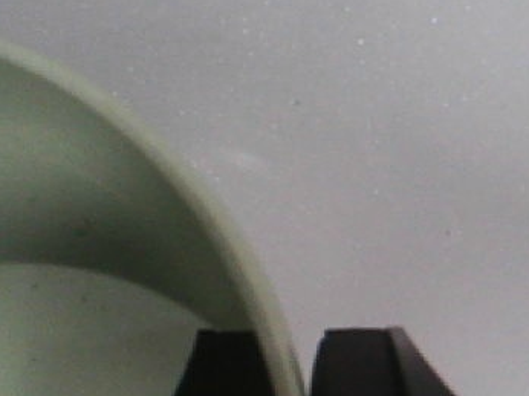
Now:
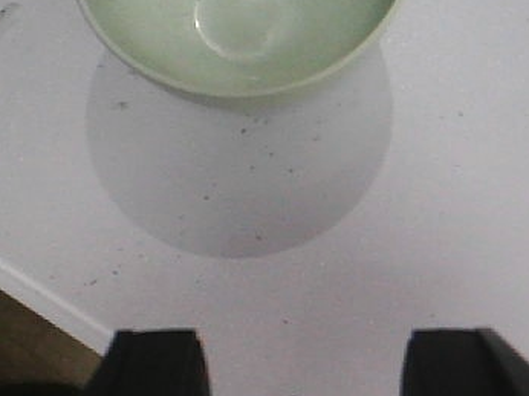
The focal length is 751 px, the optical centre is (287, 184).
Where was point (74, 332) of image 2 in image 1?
out of view
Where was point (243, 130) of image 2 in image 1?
out of view
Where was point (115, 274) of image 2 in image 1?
out of view
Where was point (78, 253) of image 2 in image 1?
out of view
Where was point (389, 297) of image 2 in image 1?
out of view
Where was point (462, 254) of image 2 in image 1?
out of view
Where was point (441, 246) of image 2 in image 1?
out of view
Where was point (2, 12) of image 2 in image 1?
out of view
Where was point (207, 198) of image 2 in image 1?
out of view
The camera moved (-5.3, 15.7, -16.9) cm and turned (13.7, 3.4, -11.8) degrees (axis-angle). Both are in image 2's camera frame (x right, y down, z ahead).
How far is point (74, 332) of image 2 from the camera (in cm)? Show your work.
In image 1: out of view, so can't triangulate
Estimated depth ≈ 30.8 cm
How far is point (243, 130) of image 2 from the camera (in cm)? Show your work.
In image 1: out of view, so can't triangulate
Estimated depth ≈ 33.0 cm
